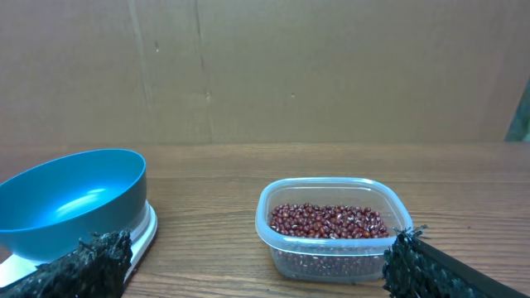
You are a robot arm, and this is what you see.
In the wrist view, the vertical jog that puts the tool tip in line with the white scale at x=17, y=267 is 7.0 inches down.
Lining my fingers up with the blue bowl at x=76, y=197 takes a sideways move of 10.3 inches left.
The horizontal offset in the image from the tool tip to the white scale at x=17, y=267 is 11.0 inches left.
